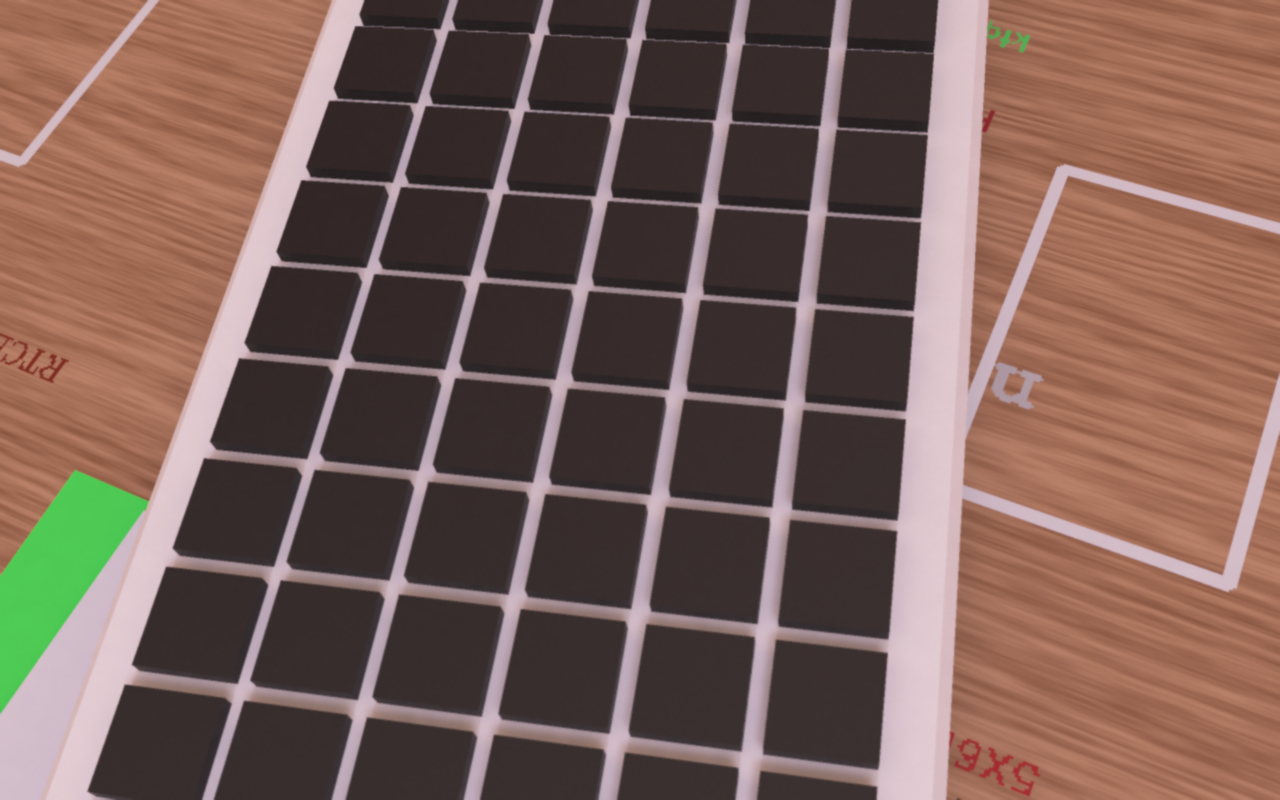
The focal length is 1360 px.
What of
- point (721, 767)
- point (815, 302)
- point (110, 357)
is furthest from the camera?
point (110, 357)

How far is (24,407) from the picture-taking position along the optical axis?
9.98 inches

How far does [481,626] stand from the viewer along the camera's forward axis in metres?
0.202

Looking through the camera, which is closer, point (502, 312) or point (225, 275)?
point (502, 312)

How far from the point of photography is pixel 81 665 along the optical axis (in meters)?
0.224

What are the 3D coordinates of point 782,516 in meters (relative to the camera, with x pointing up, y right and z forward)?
(-0.018, 0.022, 0.209)

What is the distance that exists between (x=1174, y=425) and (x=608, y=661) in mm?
104

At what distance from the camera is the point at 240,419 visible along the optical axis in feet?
0.736

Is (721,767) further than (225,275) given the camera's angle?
No

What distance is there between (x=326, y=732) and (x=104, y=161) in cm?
14.5

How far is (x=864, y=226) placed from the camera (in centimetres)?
23.1

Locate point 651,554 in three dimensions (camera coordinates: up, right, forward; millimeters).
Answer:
(-24, 2, 208)

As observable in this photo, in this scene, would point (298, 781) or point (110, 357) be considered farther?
point (110, 357)

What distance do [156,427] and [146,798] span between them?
77 millimetres

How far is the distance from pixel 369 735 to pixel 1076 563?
0.371 ft

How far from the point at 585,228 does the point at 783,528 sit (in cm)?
6.5

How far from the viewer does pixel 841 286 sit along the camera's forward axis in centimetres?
22.5

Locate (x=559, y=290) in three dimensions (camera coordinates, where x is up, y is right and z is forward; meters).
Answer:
(0.018, -0.014, 0.230)

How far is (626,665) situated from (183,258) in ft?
0.422

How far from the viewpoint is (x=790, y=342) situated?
221 mm

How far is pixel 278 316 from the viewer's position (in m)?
0.234

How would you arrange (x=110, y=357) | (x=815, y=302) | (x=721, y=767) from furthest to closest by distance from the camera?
(x=110, y=357) → (x=815, y=302) → (x=721, y=767)

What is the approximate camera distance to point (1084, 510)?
22.2 centimetres
